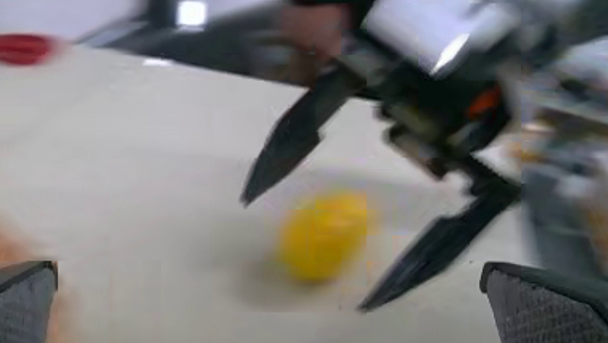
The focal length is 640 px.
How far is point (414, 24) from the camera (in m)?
0.242
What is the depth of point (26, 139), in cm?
49.2
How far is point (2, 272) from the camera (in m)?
0.094
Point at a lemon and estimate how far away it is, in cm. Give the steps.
Location: (325, 234)
Opposite edges: (287, 272), (364, 195)
Apparent size = √((364 - 287)² + (272 - 195)²) = 109 px
Actual size ≈ 6.5 cm
Distance from the camera = focal length · actual size / apparent size = 640 · 6.5 / 109 = 38.2 cm
